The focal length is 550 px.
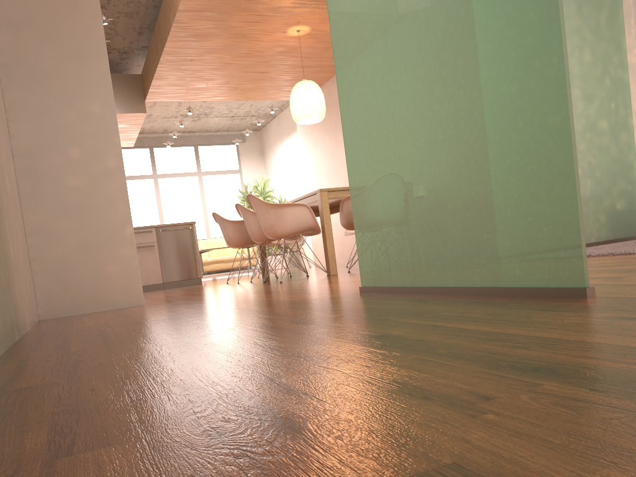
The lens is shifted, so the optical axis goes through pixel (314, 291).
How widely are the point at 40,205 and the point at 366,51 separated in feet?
8.67

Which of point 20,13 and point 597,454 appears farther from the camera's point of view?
point 20,13

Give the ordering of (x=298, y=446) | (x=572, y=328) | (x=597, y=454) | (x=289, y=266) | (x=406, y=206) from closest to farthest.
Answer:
(x=597, y=454) → (x=298, y=446) → (x=572, y=328) → (x=406, y=206) → (x=289, y=266)

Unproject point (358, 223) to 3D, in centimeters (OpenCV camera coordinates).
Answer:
(22, -33, 265)

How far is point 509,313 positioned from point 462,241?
618 mm

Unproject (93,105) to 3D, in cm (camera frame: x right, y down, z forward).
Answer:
(-160, -135, 397)

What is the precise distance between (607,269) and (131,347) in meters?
1.87

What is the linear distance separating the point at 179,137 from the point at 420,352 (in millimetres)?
12594

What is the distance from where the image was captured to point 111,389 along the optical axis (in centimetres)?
108

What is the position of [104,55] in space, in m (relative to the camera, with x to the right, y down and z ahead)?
(-1.53, -1.72, 4.00)

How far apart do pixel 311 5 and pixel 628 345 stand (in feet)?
18.9

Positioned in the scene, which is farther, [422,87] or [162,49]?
[162,49]

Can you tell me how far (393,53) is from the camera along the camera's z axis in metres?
2.19

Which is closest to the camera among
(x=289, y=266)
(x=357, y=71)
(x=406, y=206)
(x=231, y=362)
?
(x=231, y=362)

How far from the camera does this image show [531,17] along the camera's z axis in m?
1.55

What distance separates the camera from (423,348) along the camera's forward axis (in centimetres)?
109

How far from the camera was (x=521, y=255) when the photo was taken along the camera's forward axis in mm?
1717

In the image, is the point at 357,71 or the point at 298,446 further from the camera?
the point at 357,71

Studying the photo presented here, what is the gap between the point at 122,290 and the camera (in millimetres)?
4067

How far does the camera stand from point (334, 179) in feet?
28.1

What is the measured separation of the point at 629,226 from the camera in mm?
4614

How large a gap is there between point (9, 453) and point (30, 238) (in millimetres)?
3516

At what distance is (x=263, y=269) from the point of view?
694 centimetres
